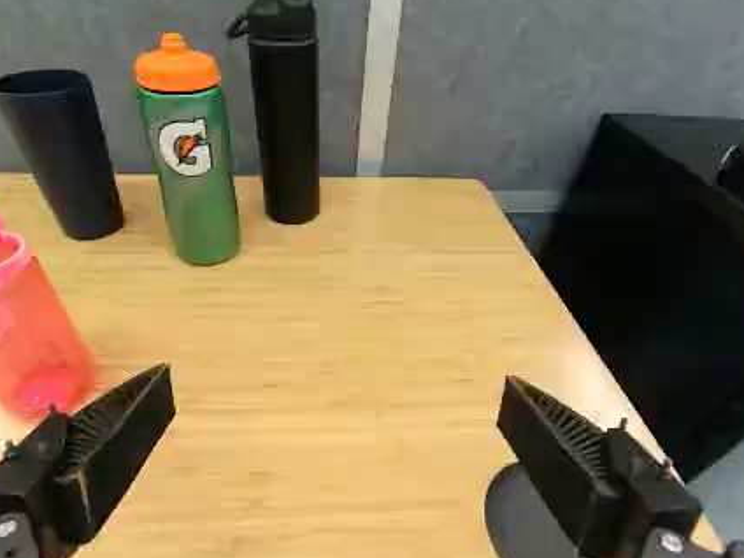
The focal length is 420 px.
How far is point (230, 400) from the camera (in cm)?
34.4
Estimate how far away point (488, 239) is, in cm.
53.8
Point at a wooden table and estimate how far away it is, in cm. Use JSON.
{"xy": [320, 551], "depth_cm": 26.1}
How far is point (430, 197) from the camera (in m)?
0.611
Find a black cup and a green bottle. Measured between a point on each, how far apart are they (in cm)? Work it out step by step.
Black cup: pixel (60, 148), depth ≈ 42.2 cm
Green bottle: pixel (202, 207), depth ≈ 42.4 cm
Gap in the image plane ≈ 15.6 cm
Depth gap = 42.4 − 42.2 = 0.2 cm
Distance = √(gap in the image plane² + depth gap²) = √(15.6² + 0.2²) = 15.6 cm
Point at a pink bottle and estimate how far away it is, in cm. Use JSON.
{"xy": [20, 332], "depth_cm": 26.2}
